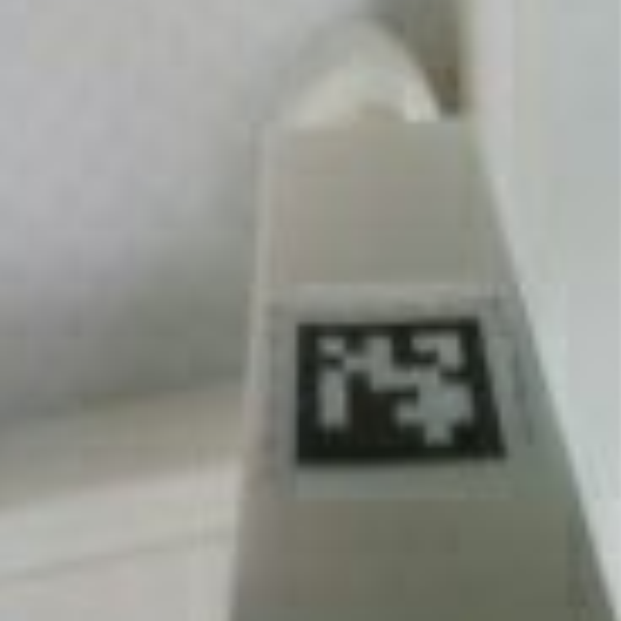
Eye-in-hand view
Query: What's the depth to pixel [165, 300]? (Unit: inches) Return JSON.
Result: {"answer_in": 8.0}
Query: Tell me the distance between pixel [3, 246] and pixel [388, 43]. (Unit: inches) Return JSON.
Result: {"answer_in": 2.9}
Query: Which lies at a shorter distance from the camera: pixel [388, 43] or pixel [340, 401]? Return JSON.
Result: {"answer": "pixel [340, 401]"}
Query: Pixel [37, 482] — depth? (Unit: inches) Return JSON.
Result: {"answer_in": 7.4}
